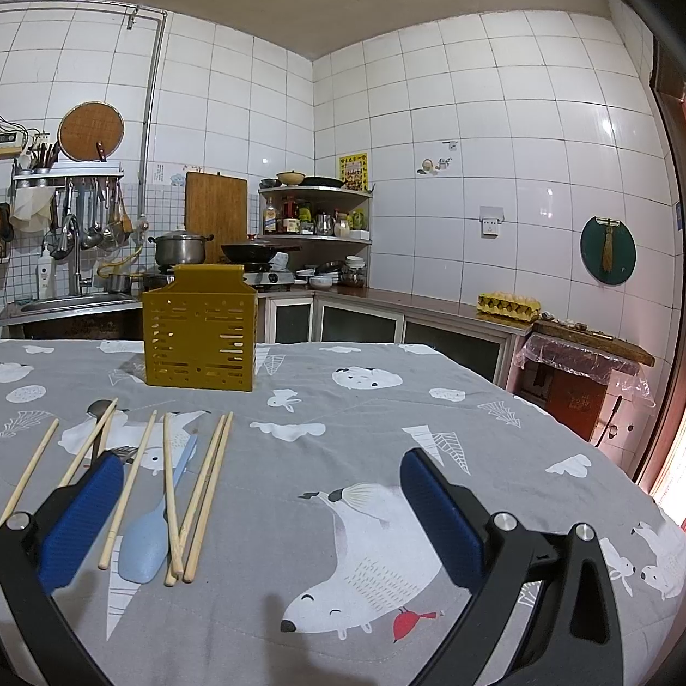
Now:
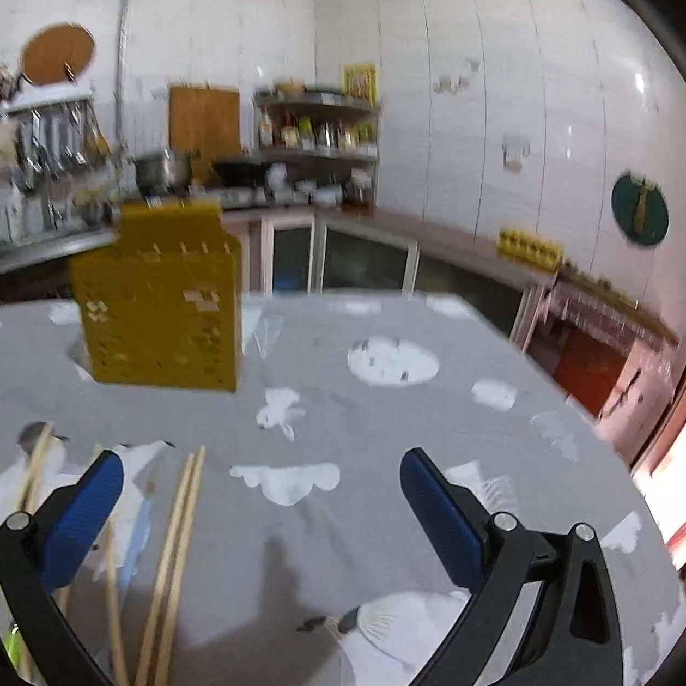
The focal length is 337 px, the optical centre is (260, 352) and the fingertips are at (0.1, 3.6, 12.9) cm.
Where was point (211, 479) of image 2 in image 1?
[237, 428]
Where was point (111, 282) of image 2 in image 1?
[168, 308]
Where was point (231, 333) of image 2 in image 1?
[249, 347]
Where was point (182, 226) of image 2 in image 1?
[215, 277]
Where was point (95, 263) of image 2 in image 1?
[152, 296]
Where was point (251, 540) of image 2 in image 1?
[265, 456]
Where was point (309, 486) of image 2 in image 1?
[304, 433]
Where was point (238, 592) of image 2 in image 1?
[257, 479]
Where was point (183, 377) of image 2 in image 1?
[213, 381]
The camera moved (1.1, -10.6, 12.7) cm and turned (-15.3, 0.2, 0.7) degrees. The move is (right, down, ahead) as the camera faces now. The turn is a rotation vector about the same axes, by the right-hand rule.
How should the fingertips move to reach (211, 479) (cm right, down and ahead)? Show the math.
Same point in image 1: (237, 428)
Lens distortion: small
Without the rotation = (237, 428) rotated by (15.3, -0.2, -0.7) degrees = (237, 337)
Shift in y = 337 − 479 = -142 px
Pixels from centre = 337 − 352 = -15 px
Depth = (focal length × move down − pixels from centre × move ahead) / shift = (337 × (-10.6) − (-15) × 12.7) / (-142) = (-3572.2 − (-190.5)) / (-142) = -3381.7 / (-142) = 23.8 cm
Right of the camera ≈ -3.6 cm
Down from the camera ≈ 9.5 cm
From the fingertips = (right, down, depth) − fingertips = (-3.6, 9.5, 23.8) − (0.1, 3.6, 12.9) = (-3.7, 5.9, 10.9) cm
Between the fingers? no
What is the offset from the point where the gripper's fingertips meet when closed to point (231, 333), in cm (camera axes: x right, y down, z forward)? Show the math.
Same point in image 1: (249, 347)
Lens distortion: small
Without the rotation = (249, 347) rotated by (15.3, -0.2, -0.7) degrees = (247, 255)
Shift in y = 255 − 333 = -78 px
Pixels from centre = 255 − 352 = -97 px
Depth = (focal length × move down − pixels from centre × move ahead) / shift = (337 × (-10.6) − (-97) × 12.7) / (-78) = (-3572.2 − (-1231.9)) / (-78) = -2340.3 / (-78) = 30.0 cm
Right of the camera = (x − centre x) × depth / focal length = (231 − 260) × 30.0 / 337 = -2.6 cm
Down from the camera = (y − centre y) × depth / focal length = (333 − 352) × 30.0 / 337 = -1.7 cm
From the fingertips = (right, down, depth) − fingertips = (-2.6, -1.7, 30.0) − (0.1, 3.6, 12.9) = (-2.7, -5.3, 17.1) cm
Between the fingers? no
